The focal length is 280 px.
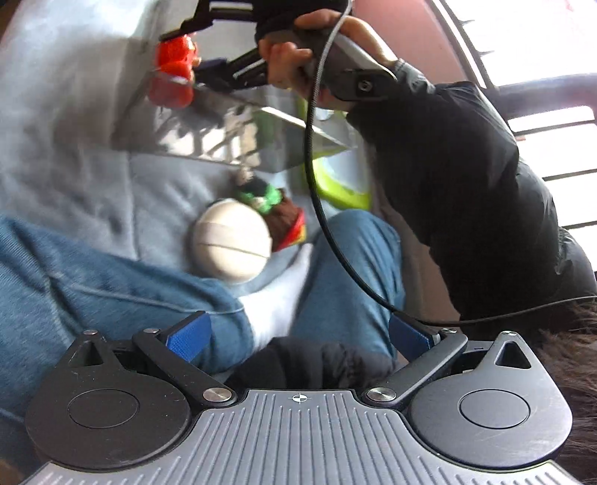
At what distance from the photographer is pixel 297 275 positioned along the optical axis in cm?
41.2

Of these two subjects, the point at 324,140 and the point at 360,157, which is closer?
the point at 324,140

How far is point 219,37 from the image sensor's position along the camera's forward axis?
14.36 inches

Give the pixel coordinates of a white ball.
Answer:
(231, 243)

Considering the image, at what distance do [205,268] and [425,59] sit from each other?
0.77 meters

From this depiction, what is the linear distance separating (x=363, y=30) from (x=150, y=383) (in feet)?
0.91

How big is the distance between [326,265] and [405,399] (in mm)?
350

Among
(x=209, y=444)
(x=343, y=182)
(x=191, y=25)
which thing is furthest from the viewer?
(x=343, y=182)

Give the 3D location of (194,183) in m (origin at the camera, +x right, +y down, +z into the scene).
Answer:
(-0.125, -0.080, 0.315)

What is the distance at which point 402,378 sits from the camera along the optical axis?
6.8cm

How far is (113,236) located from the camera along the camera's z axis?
23.3 cm

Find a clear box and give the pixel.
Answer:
(224, 131)

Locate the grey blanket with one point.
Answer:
(75, 112)

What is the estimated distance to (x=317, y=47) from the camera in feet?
0.59

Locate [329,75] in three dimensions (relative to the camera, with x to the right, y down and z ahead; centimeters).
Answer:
(2.6, -13.7, 18.7)

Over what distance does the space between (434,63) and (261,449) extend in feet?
2.79

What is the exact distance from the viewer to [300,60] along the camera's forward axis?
0.617 feet

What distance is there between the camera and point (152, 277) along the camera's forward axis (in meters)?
0.21

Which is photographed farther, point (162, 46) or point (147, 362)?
point (162, 46)

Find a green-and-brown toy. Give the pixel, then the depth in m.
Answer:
(272, 209), 0.377 m

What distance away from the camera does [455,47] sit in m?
0.52
